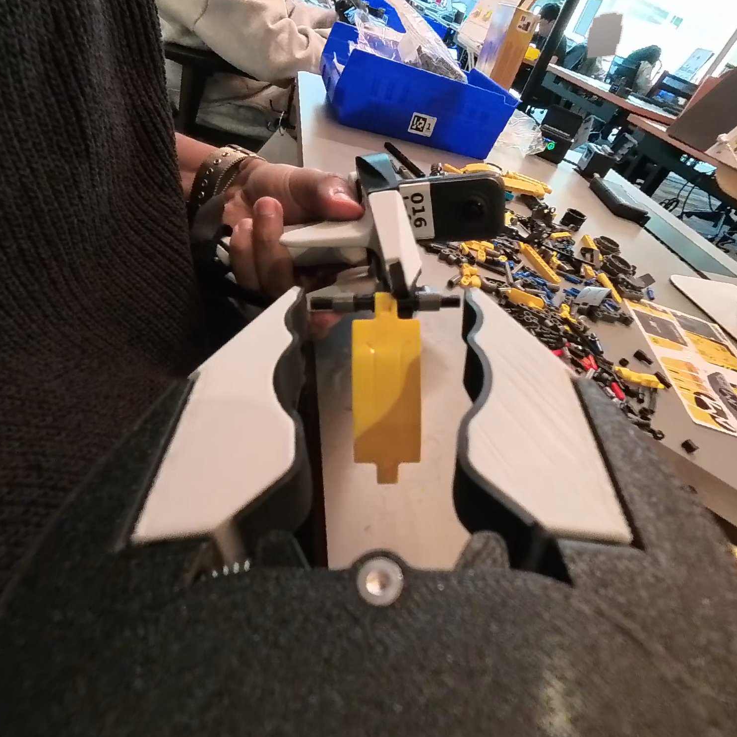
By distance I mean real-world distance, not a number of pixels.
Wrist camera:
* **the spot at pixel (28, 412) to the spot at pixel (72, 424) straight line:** 15 millimetres
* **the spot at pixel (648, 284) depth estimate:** 443 millimetres
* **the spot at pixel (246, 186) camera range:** 250 millimetres
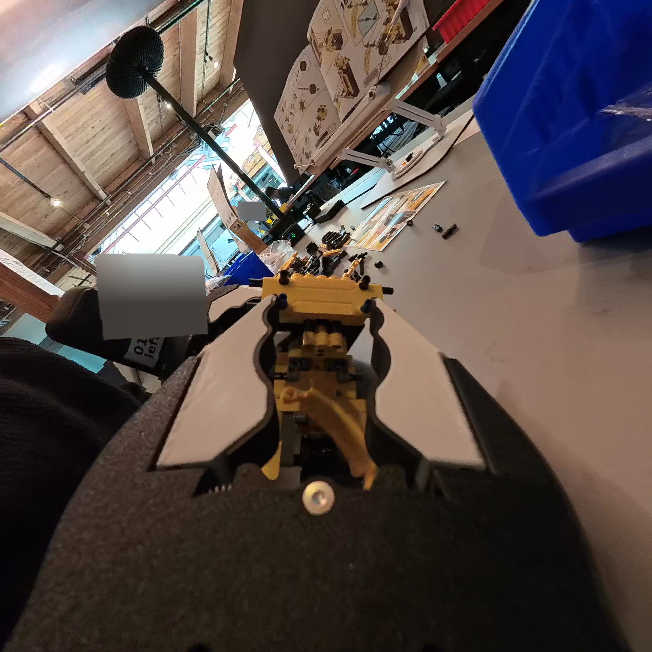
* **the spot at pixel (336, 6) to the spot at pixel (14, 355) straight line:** 563 millimetres
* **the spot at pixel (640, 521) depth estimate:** 85 millimetres
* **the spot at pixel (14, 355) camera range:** 270 millimetres
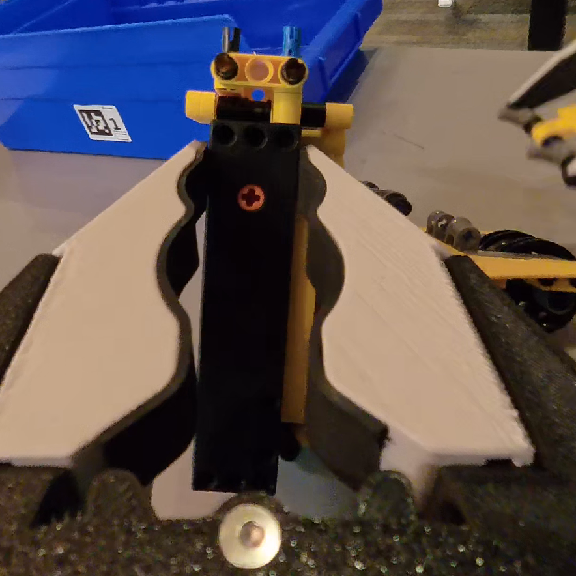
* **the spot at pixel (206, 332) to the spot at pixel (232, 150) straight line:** 47 millimetres
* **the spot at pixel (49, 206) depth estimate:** 346 millimetres
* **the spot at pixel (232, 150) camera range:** 128 millimetres
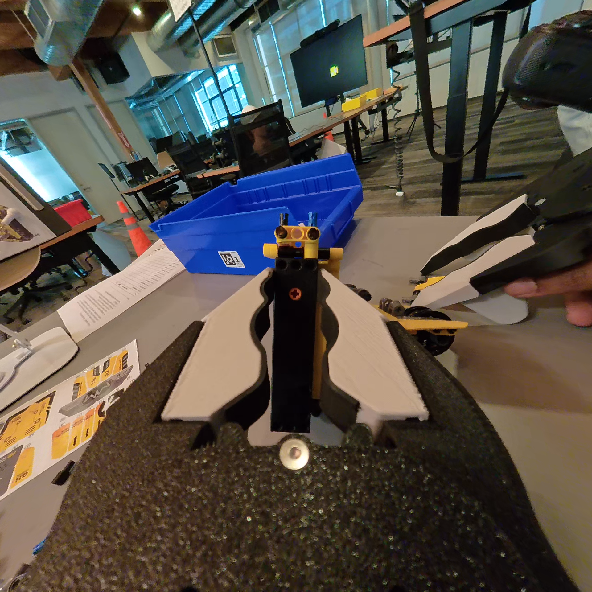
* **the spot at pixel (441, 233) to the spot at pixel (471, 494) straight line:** 340 millimetres
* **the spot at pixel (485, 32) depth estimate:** 4503 millimetres
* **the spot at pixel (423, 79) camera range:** 1061 millimetres
